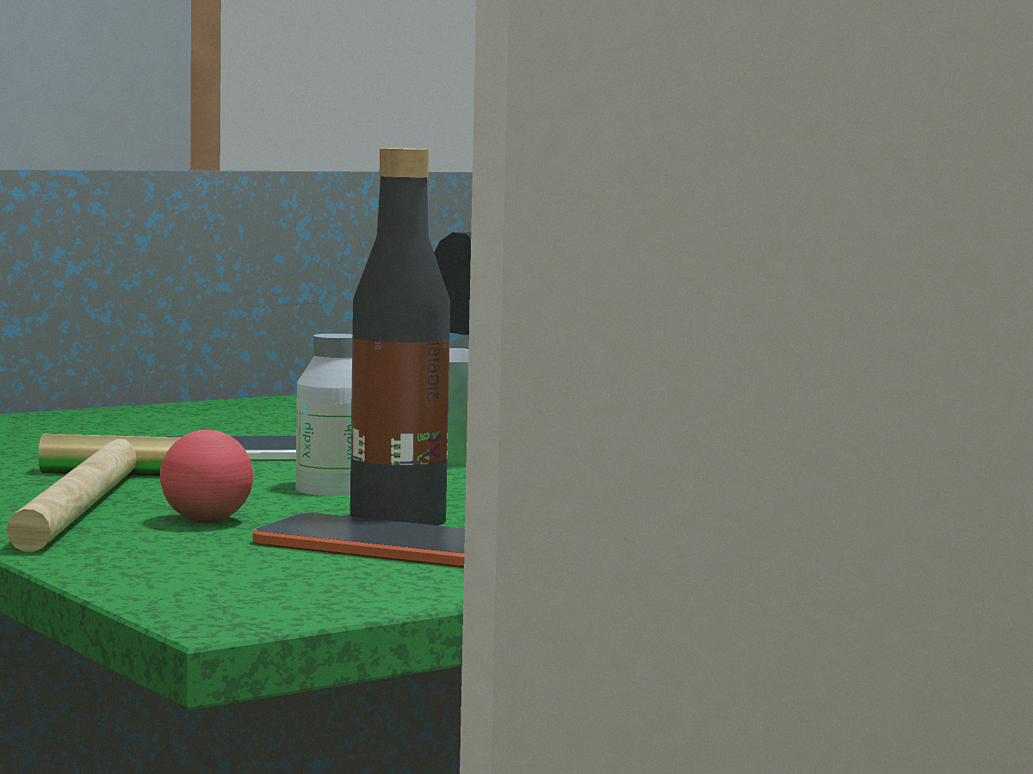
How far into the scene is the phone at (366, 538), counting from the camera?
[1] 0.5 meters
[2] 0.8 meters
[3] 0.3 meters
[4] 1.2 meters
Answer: 4
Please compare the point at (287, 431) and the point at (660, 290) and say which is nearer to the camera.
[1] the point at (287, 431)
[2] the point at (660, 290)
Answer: 2
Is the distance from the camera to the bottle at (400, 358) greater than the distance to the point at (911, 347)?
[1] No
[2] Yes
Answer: 2
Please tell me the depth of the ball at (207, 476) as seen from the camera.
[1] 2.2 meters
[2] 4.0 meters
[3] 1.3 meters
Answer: 3
